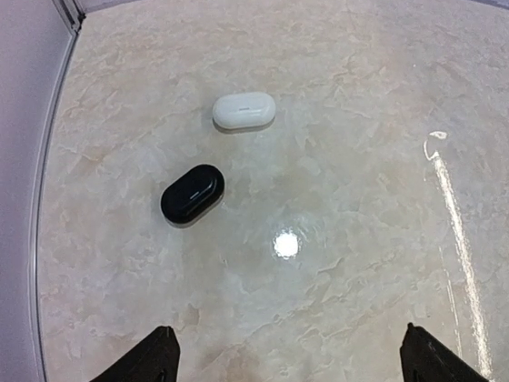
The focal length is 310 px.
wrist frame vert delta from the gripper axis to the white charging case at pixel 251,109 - up: 2.9cm
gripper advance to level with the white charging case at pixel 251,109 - 25.5cm
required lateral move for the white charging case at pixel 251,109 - left
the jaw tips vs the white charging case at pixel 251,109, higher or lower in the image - lower
